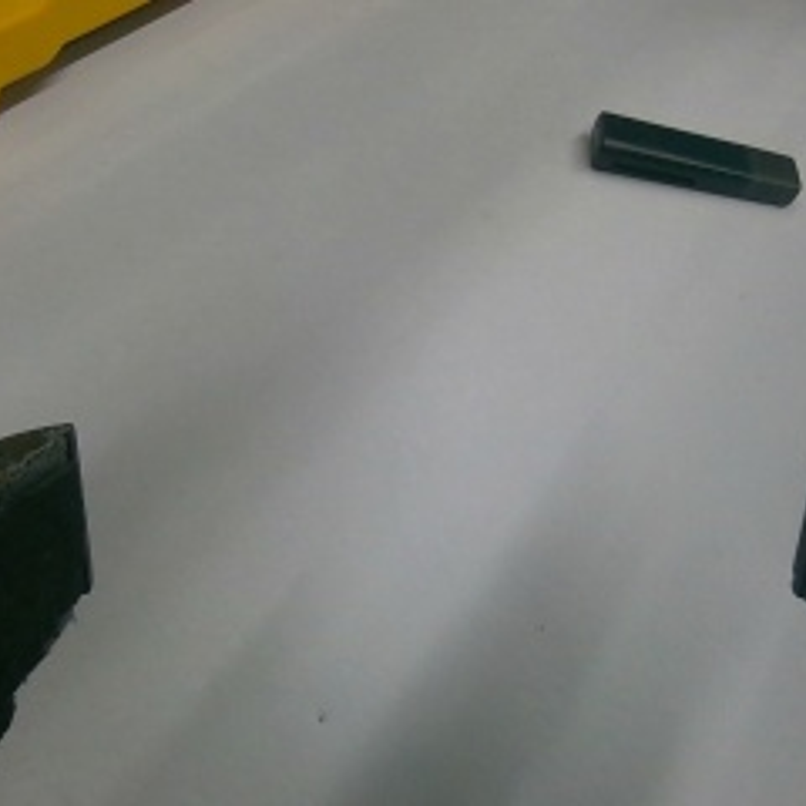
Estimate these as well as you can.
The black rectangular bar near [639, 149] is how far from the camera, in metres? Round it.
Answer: 0.21m
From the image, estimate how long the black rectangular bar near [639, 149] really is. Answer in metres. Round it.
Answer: 0.06m
